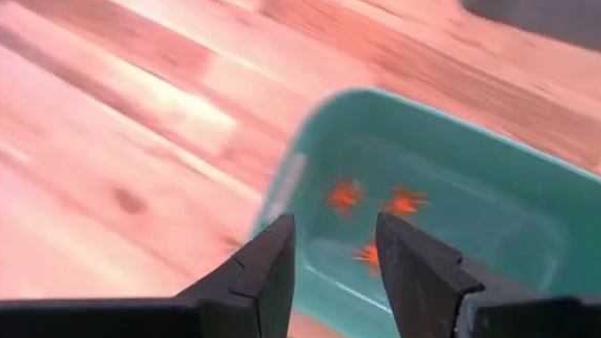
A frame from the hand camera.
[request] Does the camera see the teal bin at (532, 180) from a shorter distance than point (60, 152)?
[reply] yes
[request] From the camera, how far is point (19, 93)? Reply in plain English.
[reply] Estimated at 33.2 centimetres.
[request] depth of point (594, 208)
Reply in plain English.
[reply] Its depth is about 19.7 centimetres.
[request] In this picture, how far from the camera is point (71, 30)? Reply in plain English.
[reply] 32.4 centimetres from the camera.
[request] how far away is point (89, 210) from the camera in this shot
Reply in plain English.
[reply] 31.1 centimetres.
